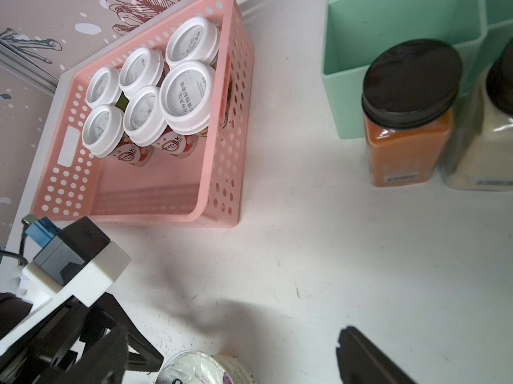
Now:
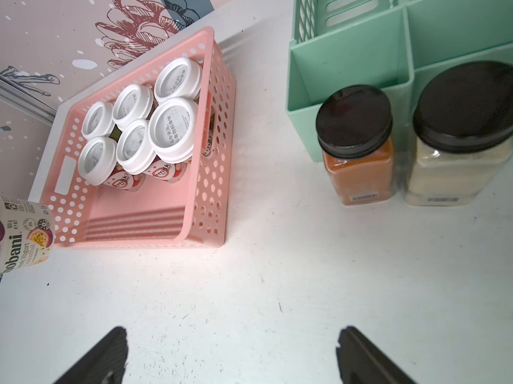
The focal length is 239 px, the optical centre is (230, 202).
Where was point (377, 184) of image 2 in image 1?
[422, 162]
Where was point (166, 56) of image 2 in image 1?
[179, 16]
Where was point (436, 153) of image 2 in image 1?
[512, 122]
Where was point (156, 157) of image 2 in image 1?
[167, 127]
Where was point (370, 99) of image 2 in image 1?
[437, 55]
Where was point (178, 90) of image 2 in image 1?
[193, 54]
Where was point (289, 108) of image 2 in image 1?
[325, 72]
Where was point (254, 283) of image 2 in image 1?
[270, 267]
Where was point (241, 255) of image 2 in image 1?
[256, 236]
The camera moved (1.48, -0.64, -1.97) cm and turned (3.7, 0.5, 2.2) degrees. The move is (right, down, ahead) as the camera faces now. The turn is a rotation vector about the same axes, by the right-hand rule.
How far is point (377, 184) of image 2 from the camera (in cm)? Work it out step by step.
Same point in image 1: (422, 162)
Lens distortion: small
Without the rotation = (422, 162) rotated by (-3.7, -0.5, -2.2) degrees = (415, 171)
Disparity in x = 415 - 377 = 38 px
Pixels from centre = 415 - 230 = 185 px
Depth = (focal length * move right - pixels from centre * move ahead) / disparity = (239 * 1.48 - 185 * (-1.97)) / 38 = (353.72 - (-364.45)) / 38 = 718.17 / 38 = 18.9 cm
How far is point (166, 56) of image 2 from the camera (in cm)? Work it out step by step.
Same point in image 1: (179, 16)
Lens distortion: small, but non-square pixels can throw off triangulation
Depth by eye ≈ 34.2 cm
